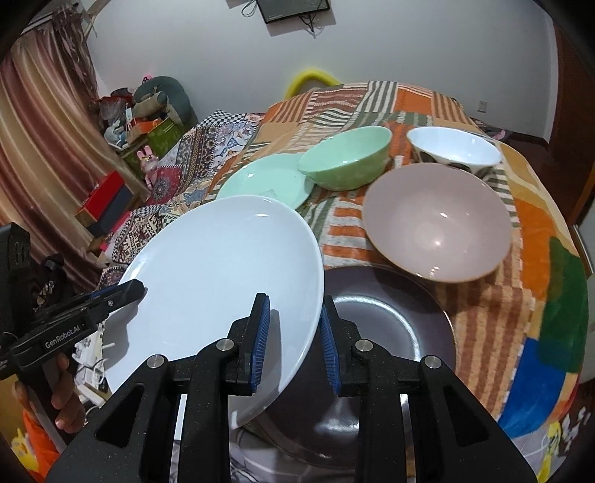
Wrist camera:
**how far away is the spot at <384, 357> from the camera in this shot
Answer in centimeters.**
I'd say 6.9 centimetres.

**how far away is the dusty-pink bowl located at <435, 223> from the camera in this shot
Answer in centimeters.**
I'd say 22.0 centimetres.

**how far away is the dark grey-purple plate located at <376, 334> from the camera in this shot
Answer in centimeters.**
I'd say 18.5 centimetres.

**how far away is the spot at <298, 282> from the camera in this shot
Answer in centimeters.**
I'd say 12.6 centimetres.

**how far away is the spot at <127, 297> from the camera in this shot
Answer in centimeters.**
I'd say 15.5 centimetres.

